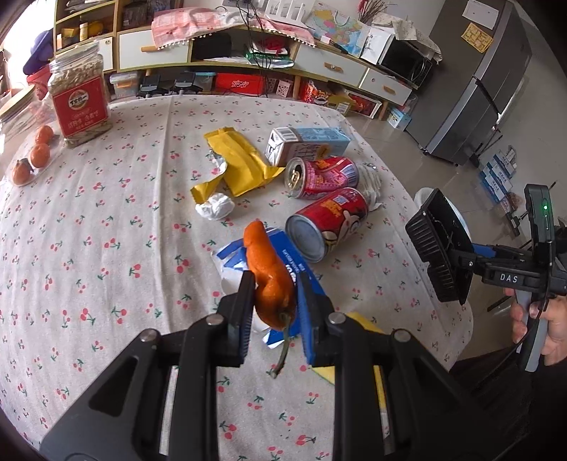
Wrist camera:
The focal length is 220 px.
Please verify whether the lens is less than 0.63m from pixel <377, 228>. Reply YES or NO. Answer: YES
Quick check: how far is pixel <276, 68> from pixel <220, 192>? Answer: 1.036m
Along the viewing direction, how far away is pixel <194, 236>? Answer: 0.200m
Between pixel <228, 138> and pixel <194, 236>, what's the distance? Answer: 0.143m
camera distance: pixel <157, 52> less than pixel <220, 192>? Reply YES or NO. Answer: NO
